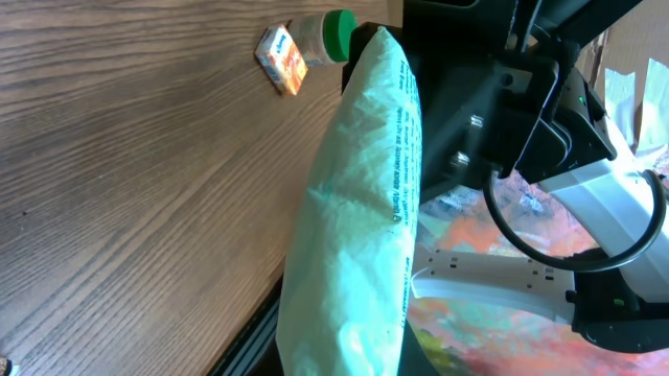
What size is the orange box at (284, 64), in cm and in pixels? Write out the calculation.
Actual size ≈ 8.2 cm
Endpoints: (265, 32), (299, 89)
Size in the image = √((299 − 265)² + (89 − 32)²) = 66 px
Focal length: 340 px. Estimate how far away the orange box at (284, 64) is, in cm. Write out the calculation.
Depth = focal length × actual size ÷ size in the image = 340 × 8.2 ÷ 66 = 42.2 cm
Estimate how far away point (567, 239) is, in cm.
95.9
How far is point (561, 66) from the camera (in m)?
0.197
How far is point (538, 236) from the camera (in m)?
0.982
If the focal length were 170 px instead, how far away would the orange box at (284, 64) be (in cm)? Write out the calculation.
Depth = focal length × actual size ÷ size in the image = 170 × 8.2 ÷ 66 = 21.1 cm
